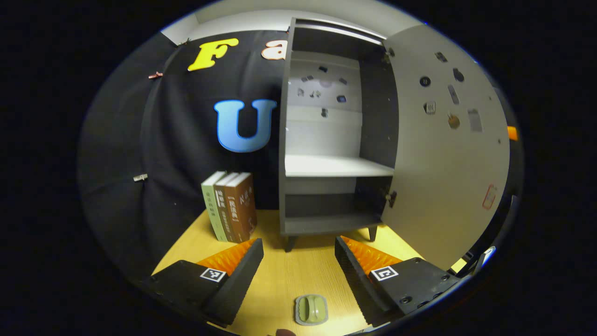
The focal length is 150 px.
The camera's distance to the table @ (280,279) comes out to 31.5 cm.
The straight-line distance between the table @ (280,279) and the surface at (211,105) is 87.8 cm.
The straight-line distance between the surface at (271,154) and the surface at (329,71) is 56.5 cm.
The surface at (248,180) appears at a camera distance of 51.2 cm.
A string stretched from the surface at (338,102) to the surface at (248,180) would measure 54.4 cm.
Between the surface at (338,102) and the surface at (271,154), the nearer to the camera turns out to be the surface at (338,102).
From the viewpoint of this photo, the surface at (273,211) is 71.5 cm away.
